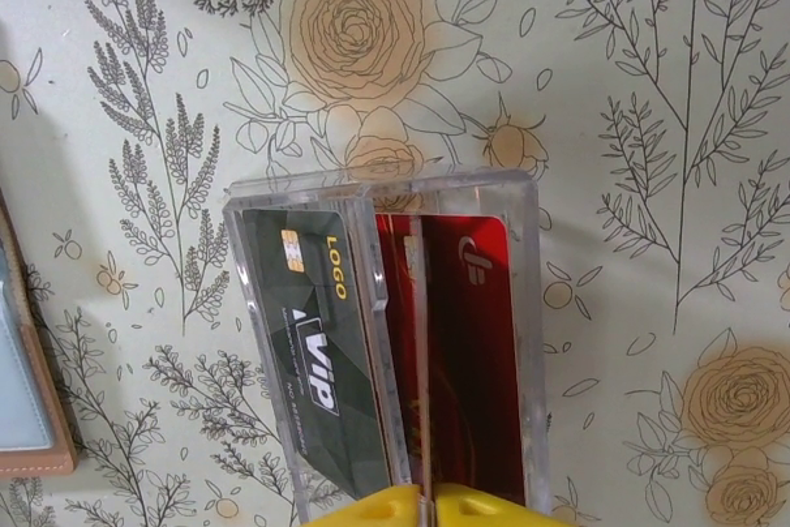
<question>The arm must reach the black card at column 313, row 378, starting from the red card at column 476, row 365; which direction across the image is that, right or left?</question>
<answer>Left</answer>
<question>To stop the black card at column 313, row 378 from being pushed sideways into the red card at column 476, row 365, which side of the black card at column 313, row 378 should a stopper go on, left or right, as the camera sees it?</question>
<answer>Right</answer>
